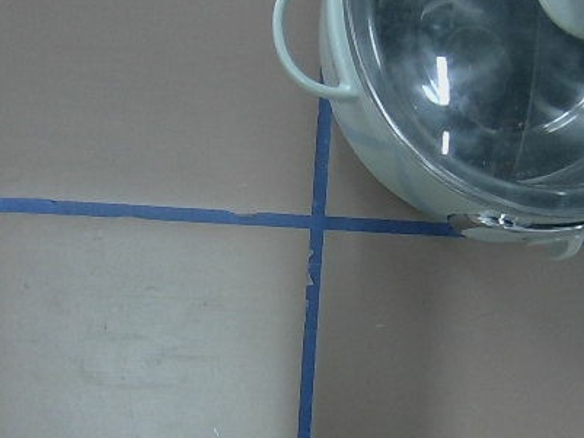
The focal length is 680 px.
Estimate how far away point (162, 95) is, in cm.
47.6
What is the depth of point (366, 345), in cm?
50.9
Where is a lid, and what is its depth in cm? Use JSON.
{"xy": [535, 118], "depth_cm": 43.7}
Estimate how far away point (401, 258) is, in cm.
50.0
